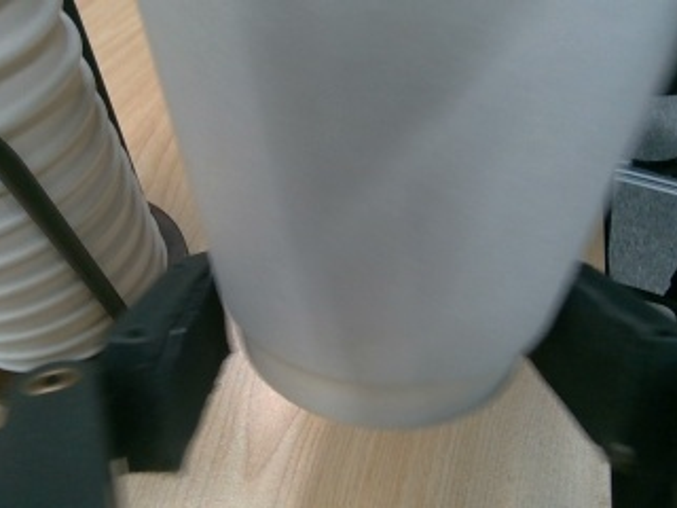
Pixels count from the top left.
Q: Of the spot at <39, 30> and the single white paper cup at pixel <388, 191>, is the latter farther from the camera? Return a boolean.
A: False
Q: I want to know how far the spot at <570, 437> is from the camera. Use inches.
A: The spot at <570, 437> sits about 7.1 inches away.
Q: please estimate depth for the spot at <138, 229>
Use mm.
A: Estimated at 170 millimetres.
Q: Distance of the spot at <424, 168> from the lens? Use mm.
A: The depth is 56 millimetres.
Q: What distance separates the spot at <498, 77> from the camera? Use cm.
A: 5.0 centimetres.
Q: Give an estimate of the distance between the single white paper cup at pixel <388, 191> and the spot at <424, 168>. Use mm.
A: Approximately 5 millimetres.
